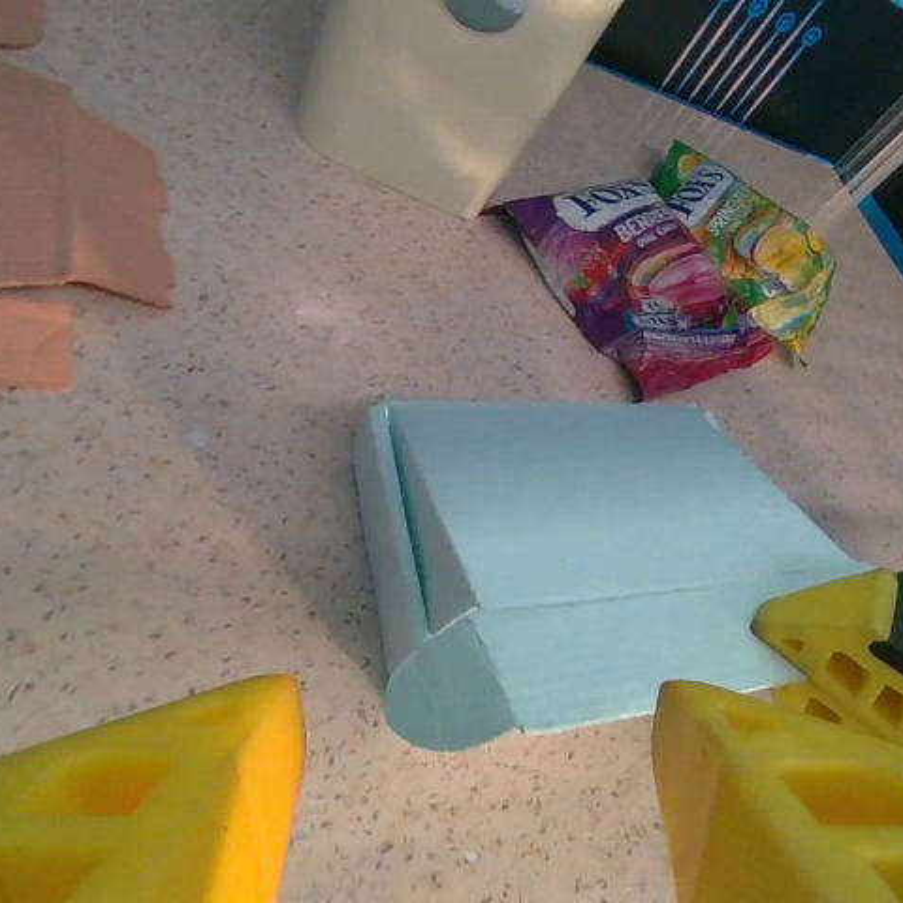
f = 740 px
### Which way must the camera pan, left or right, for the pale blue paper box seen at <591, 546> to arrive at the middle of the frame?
Right.

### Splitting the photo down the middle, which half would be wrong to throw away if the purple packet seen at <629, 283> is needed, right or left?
Right.

